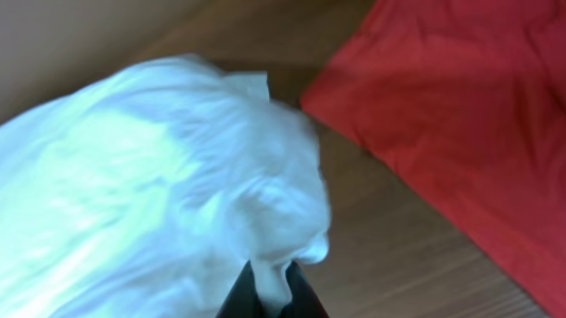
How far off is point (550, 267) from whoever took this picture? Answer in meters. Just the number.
0.39
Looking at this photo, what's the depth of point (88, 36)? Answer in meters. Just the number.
0.50
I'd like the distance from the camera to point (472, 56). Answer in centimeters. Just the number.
43
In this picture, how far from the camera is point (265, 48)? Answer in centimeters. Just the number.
50
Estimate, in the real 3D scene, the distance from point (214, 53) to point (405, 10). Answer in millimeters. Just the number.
280
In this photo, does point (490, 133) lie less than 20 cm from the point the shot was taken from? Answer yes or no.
no
